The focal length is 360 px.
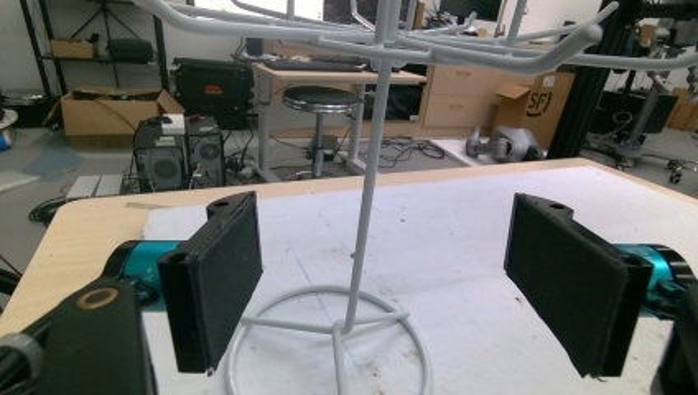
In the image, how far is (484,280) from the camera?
0.361 m

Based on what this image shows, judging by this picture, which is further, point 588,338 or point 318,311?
point 318,311

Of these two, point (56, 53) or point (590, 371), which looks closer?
point (590, 371)

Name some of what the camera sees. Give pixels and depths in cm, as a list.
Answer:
- stool (321, 102): 140.5 cm

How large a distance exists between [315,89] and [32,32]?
2047 mm

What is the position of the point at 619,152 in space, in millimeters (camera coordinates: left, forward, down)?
(-2331, 3056, -393)

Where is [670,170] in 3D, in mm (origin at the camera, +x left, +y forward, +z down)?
(-2668, 2943, -228)

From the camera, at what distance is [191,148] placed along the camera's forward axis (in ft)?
5.308

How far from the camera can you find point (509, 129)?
8.706 ft

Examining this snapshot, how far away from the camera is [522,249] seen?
9.6 centimetres

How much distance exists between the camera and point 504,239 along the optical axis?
437mm

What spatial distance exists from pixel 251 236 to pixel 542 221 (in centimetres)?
7.3

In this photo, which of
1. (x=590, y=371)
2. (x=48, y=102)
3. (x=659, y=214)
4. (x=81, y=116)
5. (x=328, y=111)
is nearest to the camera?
(x=590, y=371)

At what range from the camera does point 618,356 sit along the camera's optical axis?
6.8 cm

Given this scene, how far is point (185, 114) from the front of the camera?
257.9 centimetres

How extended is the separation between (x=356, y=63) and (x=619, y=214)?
1589 mm

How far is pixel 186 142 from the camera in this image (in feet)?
5.041

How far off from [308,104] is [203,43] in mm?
1954
